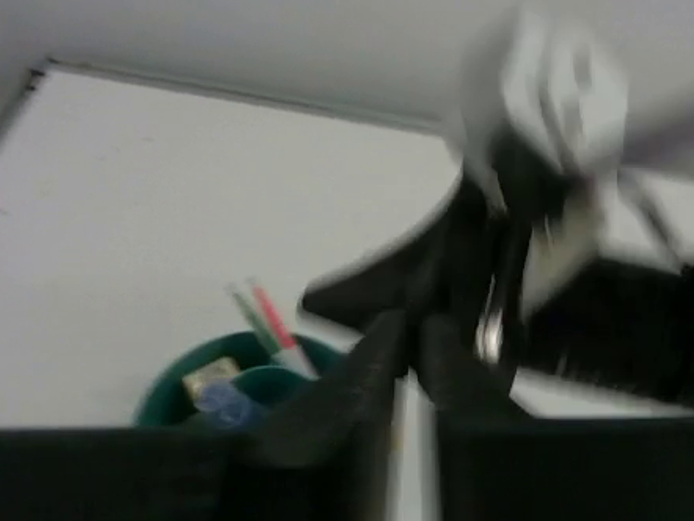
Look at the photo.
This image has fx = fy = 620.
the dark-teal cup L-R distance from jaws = left 0.096 m
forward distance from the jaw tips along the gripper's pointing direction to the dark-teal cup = 0.094 m
